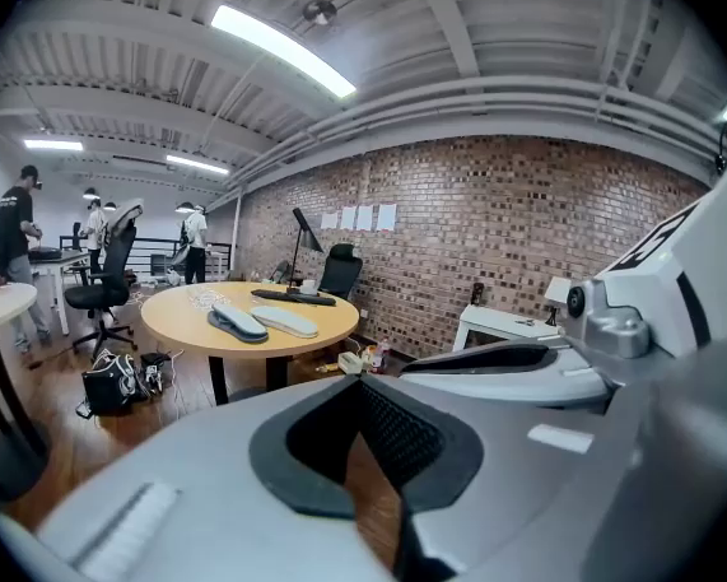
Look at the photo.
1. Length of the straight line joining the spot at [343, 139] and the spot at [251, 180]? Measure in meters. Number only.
3.13
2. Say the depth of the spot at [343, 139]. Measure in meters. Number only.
2.29
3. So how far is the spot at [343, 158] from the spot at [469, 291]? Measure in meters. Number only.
2.34
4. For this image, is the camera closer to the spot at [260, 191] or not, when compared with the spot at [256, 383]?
no
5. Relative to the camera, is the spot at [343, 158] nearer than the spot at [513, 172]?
no
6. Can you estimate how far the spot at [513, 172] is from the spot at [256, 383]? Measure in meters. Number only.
2.76
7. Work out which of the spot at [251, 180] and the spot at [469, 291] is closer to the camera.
spot at [469, 291]
